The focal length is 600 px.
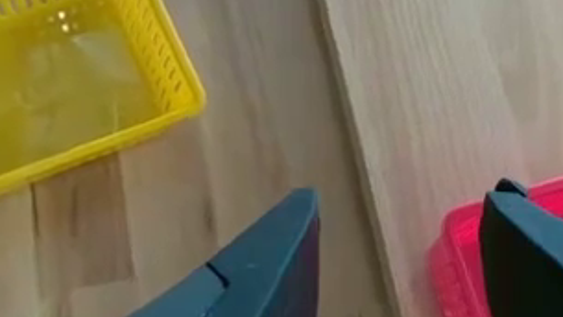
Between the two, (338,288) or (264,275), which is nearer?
(264,275)

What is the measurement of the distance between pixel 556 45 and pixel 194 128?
231 mm

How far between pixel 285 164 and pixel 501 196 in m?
0.254

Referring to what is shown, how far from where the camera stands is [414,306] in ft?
1.001

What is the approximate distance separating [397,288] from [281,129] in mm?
114

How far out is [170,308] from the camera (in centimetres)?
6.6

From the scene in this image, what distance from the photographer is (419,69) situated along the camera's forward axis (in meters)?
0.338

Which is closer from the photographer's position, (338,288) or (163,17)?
(163,17)

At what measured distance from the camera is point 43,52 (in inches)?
13.38

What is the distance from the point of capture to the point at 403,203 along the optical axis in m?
0.315

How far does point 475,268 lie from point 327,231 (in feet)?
0.356

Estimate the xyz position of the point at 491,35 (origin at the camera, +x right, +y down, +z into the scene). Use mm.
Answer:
(130, -76, 354)

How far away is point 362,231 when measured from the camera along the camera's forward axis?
347 mm

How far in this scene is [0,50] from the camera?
335mm

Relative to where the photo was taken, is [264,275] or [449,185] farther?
[449,185]

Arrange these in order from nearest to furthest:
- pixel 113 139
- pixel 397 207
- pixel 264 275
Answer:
pixel 264 275, pixel 113 139, pixel 397 207

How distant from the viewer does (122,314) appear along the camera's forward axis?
1.027ft

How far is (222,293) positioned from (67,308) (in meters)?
0.265

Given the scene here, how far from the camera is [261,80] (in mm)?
362

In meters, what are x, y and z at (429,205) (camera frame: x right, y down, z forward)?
(0.080, 0.025, 0.318)

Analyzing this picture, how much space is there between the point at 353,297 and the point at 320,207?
0.175 feet

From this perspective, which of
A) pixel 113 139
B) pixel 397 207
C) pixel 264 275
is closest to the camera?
pixel 264 275

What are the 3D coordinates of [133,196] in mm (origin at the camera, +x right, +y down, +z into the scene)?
(-77, 19, 330)
